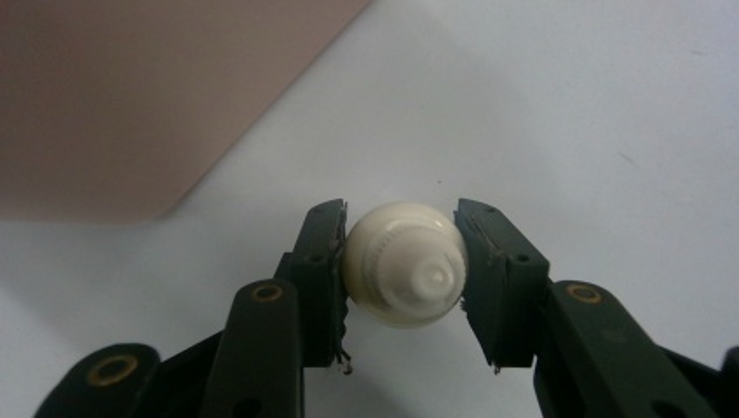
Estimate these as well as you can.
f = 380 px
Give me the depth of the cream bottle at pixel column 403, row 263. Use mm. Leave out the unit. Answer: 76
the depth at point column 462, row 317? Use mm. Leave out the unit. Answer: 141
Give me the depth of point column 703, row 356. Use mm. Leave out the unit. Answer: 144
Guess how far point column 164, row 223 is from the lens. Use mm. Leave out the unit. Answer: 138
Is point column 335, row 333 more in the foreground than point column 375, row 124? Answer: yes
